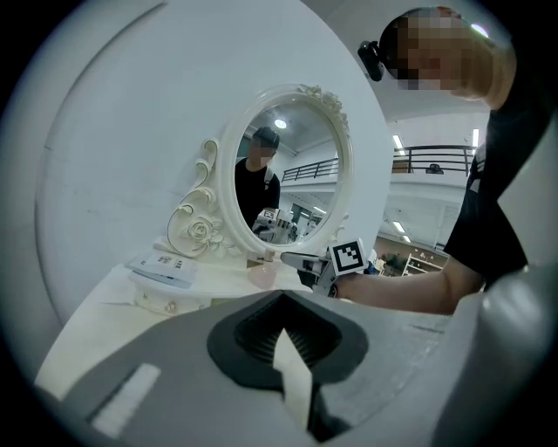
what depth is the bottle at (261,276) at
No need to be exact. Use a full sentence.
Answer:
Seen from the camera, the bottle at (261,276) lies at a depth of 341 millimetres.
what depth is the spot at (170,308) at
No need to be exact. Use a full sentence.
Answer:
Seen from the camera, the spot at (170,308) lies at a depth of 199 millimetres.
what depth is the spot at (220,222) at
No need to be exact. Use a full sentence.
Answer:
Seen from the camera, the spot at (220,222) lies at a depth of 337 millimetres.
what depth is the spot at (192,162) at
No need to be exact. Use a full sentence.
Answer:
Seen from the camera, the spot at (192,162) lies at a depth of 292 millimetres.
what depth is the spot at (350,230) at
No need to be exact. Use a full sentence.
Answer:
Seen from the camera, the spot at (350,230) lies at a depth of 638 millimetres.
what depth is the spot at (228,275) at
No need to be exact. Use a full sentence.
Answer:
Seen from the camera, the spot at (228,275) lies at a depth of 339 millimetres.
Estimate the distance between the camera and the spot at (181,121). No need to be exact. Use a full sentence.
Answer:
The camera is separated from the spot at (181,121) by 253 millimetres.
How far does the spot at (214,218) lie from the point of view of this shot? No need to be exact. Use a full sentence.
Answer:
The spot at (214,218) lies at roughly 328 millimetres from the camera.
